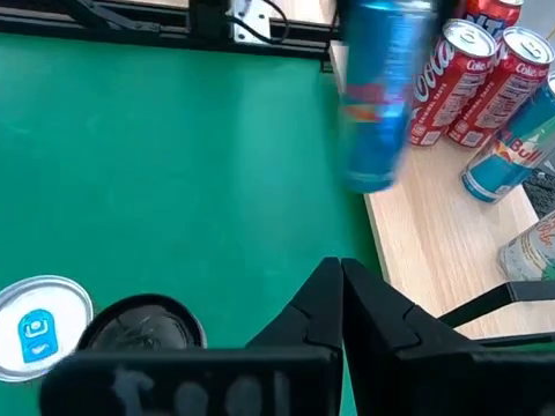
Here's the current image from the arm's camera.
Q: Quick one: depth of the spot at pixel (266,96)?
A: I'd say 49.9 cm.
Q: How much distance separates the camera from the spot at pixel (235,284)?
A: Maybe 36.0 cm.
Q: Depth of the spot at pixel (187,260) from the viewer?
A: About 36.6 cm.
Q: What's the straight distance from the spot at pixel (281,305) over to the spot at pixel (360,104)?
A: Best guess: 20.0 cm.
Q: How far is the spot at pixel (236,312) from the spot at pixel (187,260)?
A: It comes to 6.9 cm.
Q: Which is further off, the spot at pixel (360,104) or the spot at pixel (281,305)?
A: I think the spot at pixel (281,305).
